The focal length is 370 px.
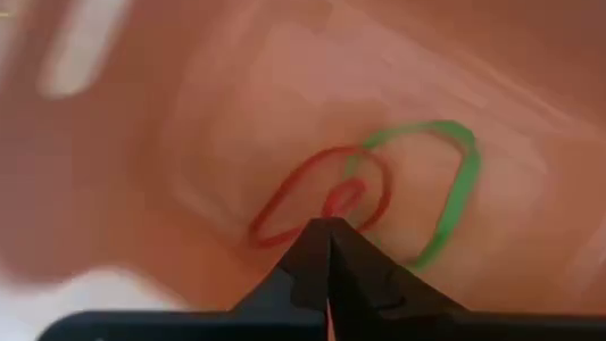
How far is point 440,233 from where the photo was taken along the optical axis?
0.151m

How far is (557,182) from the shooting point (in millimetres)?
143

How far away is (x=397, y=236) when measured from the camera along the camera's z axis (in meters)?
0.154

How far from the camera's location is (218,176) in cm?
15.8

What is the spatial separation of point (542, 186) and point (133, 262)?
179mm

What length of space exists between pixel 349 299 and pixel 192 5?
135 mm

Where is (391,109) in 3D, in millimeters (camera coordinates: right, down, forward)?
(34, -24, 147)

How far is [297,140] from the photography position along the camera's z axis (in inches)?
6.01

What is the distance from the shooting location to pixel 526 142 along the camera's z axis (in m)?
0.142

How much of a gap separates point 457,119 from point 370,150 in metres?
0.035

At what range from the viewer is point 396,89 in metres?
0.145

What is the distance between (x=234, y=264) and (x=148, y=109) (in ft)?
0.256

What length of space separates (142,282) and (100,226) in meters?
0.033

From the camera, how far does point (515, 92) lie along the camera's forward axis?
5.51 inches

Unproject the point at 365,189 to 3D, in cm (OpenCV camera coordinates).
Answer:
(2.5, 0.8, 15.2)

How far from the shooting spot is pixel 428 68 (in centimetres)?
14.3

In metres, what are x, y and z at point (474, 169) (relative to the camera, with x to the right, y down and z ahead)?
(0.067, 0.000, 0.146)
